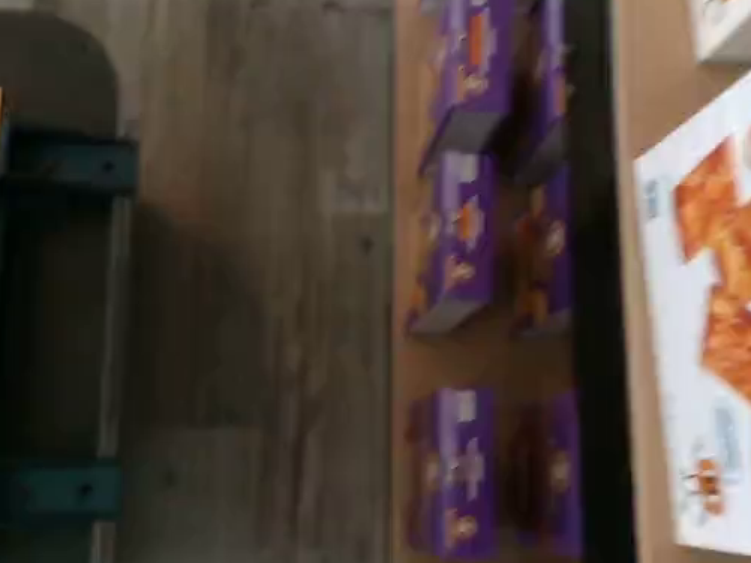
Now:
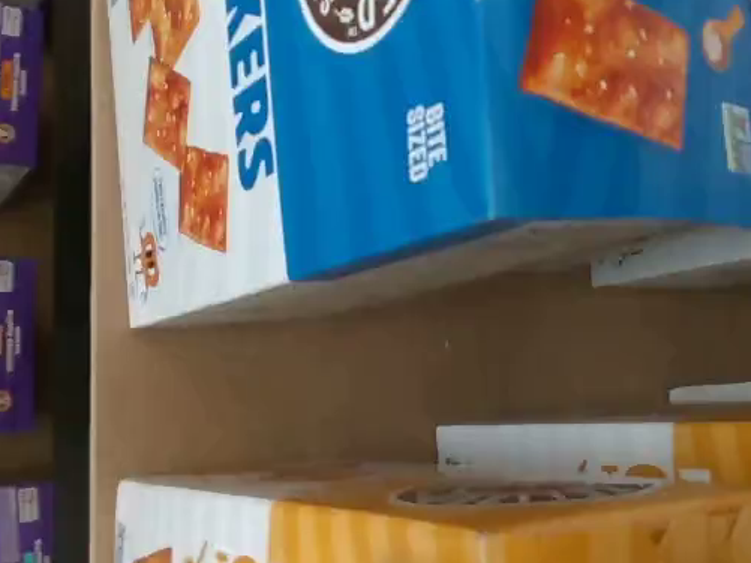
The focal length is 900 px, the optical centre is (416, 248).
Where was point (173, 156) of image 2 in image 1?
[749, 393]
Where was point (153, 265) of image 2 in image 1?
[716, 493]
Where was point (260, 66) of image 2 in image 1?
out of view
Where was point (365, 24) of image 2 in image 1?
out of view
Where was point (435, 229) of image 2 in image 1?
out of view
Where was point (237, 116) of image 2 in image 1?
out of view
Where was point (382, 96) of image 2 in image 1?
out of view
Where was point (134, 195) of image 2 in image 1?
[683, 411]
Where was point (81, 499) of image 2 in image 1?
out of view
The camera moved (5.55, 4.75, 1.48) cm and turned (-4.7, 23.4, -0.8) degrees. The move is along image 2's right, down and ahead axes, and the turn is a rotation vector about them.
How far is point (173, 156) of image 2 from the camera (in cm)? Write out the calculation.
Same point in image 1: (749, 393)
Lens distortion: small
Without the rotation = (749, 393) rotated by (4.7, -23.4, 0.8) degrees = (365, 313)
Disparity in x = 365 - 173 = 192 px
Pixels from centre = 365 - 416 = -51 px
Depth = (focal length · move right - pixels from centre · move ahead) / disparity = (900 · 5.55 - (-51) · 1.48) / 192 = (4995 - (-75.48)) / 192 = 5070.48 / 192 = 26.4 cm
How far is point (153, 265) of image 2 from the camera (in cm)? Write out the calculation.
Same point in image 1: (716, 493)
Lens distortion: small
Without the rotation = (716, 493) rotated by (4.7, -23.4, 0.8) degrees = (333, 406)
Disparity in x = 333 - 153 = 180 px
Pixels from centre = 333 - 416 = -83 px
Depth = (focal length · move right - pixels from centre · move ahead) / disparity = (900 · 5.55 - (-83) · 1.48) / 180 = (4995 - (-122.84)) / 180 = 5117.84 / 180 = 28.4 cm
